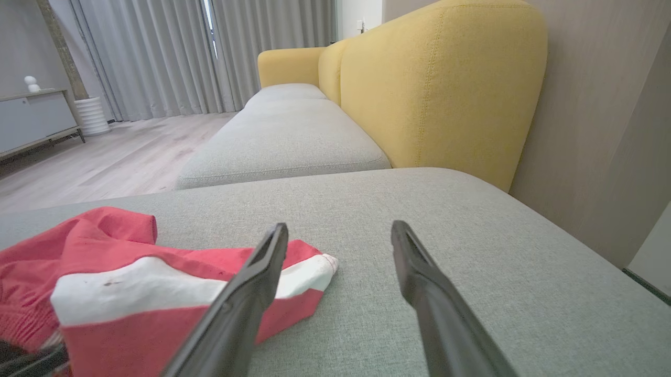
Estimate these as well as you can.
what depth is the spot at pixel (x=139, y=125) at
Its depth is about 2884 millimeters.
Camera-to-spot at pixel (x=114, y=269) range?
Roughly 144 millimeters.
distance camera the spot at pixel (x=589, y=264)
265 millimeters from the camera.
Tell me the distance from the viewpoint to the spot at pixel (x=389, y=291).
I'd estimate 233 millimeters.
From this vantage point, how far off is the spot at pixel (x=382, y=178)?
Approximately 465 millimeters.
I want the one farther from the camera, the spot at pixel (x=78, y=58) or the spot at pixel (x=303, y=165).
The farther one is the spot at pixel (x=78, y=58).
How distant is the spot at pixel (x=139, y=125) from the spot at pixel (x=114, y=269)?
Roughly 3595 millimeters.
